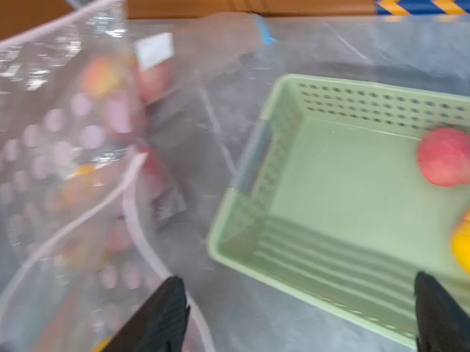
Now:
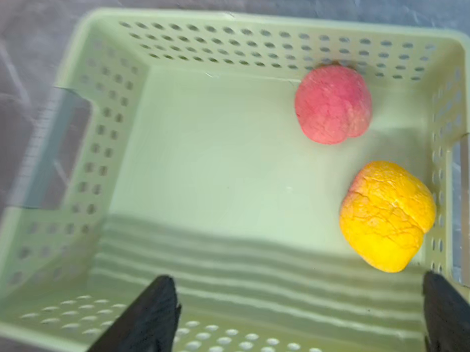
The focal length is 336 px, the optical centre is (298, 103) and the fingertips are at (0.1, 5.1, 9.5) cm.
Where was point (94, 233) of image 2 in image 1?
[260, 225]
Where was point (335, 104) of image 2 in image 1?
[450, 153]
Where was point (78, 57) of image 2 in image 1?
[274, 102]
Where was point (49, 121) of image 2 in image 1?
[256, 139]
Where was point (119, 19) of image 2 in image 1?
[300, 81]
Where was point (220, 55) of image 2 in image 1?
[360, 112]
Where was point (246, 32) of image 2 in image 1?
[386, 97]
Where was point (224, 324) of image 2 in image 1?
[350, 306]
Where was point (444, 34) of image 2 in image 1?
out of view
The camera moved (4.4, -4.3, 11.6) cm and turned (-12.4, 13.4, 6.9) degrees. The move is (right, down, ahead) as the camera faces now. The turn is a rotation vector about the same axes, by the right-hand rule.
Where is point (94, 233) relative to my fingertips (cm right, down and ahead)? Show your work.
In image 1: (260, 225)
Lens distortion: small
With the camera's turn undone = (260, 225) rotated by (12.4, -13.4, -6.9) degrees = (192, 160)
Parallax in x = 192 - 94 = 98 px
Pixels from centre = 192 - 298 = -106 px
Depth = (focal length * move right - pixels from centre * move ahead) / parallax = (336 * 4.4 - (-106) * 11.6) / 98 = (1478.4 - (-1229.6)) / 98 = 2708 / 98 = 27.6 cm
Right of the camera ≈ -16.7 cm
Down from the camera ≈ 10.1 cm
Offset = (right, down, depth) - fingertips = (-16.7, 10.1, 27.6) - (0.1, 5.1, 9.5) = (-16.8, 5.0, 18.1) cm
If I closed now, would that point be between the fingertips? no
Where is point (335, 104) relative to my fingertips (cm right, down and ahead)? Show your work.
In image 1: (450, 153)
Lens distortion: small, but non-square pixels can throw off triangulation
Depth ≈ 24.4 cm
Right of the camera = (x - centre x) * depth / focal length = (335 - 298) * 24.4 / 336 = 2.7 cm
Down from the camera = (y - centre y) * depth / focal length = (104 - 103) * 24.4 / 336 = 0.1 cm
Offset = (right, down, depth) - fingertips = (2.7, 0.1, 24.4) - (0.1, 5.1, 9.5) = (2.6, -5.0, 14.9) cm
If I closed now, would that point be between the fingertips? no
